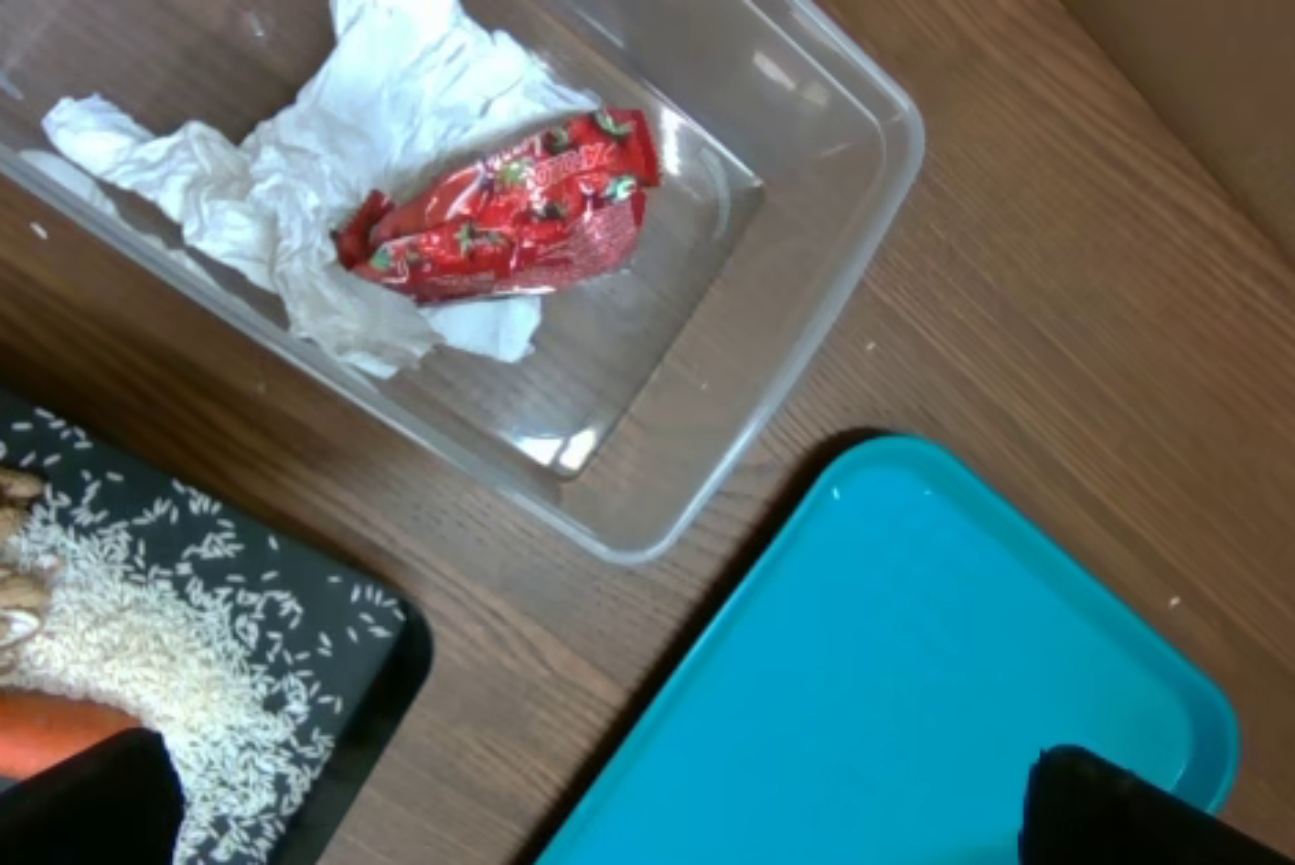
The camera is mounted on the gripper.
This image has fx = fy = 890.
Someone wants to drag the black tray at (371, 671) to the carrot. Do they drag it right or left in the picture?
left
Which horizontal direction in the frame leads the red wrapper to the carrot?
left
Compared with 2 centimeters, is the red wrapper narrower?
no
